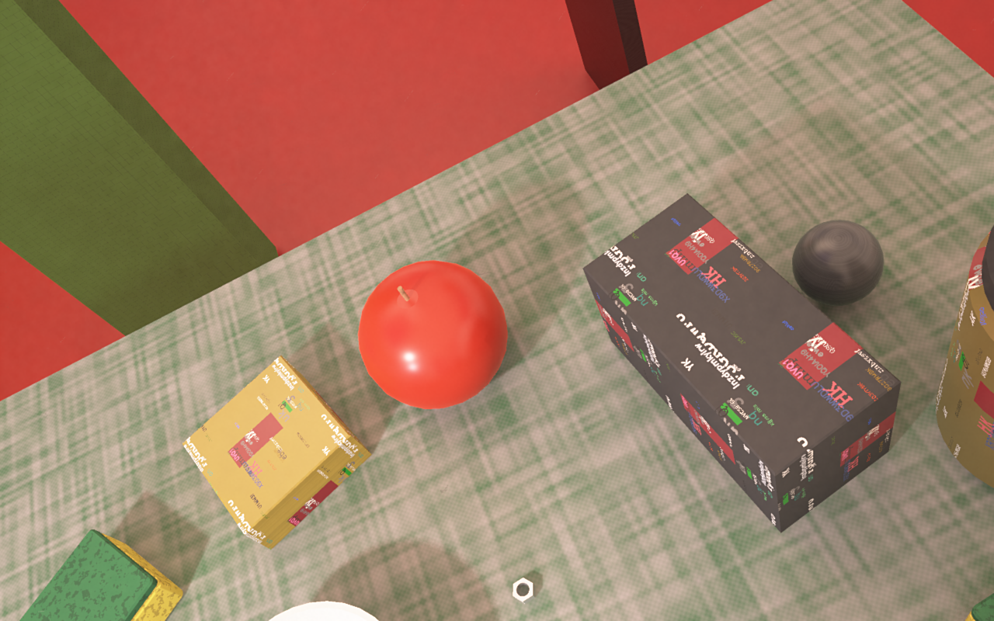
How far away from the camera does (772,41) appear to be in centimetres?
55.3

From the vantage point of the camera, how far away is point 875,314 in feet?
1.440

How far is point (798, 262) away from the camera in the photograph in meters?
0.431

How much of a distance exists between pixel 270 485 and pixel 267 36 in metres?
1.783

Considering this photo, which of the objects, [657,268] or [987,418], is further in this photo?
[657,268]

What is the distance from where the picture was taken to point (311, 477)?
45.9 cm

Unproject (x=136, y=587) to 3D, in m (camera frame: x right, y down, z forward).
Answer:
(-0.186, 0.143, 0.451)

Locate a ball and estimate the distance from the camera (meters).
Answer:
(838, 262), 0.416 meters

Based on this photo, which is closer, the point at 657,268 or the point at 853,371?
the point at 853,371

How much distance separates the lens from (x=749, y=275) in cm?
38.7

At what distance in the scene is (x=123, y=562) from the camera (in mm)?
461

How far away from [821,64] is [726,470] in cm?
26.8

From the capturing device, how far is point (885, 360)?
0.425 metres

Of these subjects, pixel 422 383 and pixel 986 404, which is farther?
pixel 422 383

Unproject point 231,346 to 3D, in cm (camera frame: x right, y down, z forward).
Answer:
(-16.9, 2.3, 55.7)

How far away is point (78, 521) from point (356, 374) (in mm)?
189

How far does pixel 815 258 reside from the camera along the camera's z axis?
1.385 ft

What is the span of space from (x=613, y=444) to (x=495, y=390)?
0.245 feet
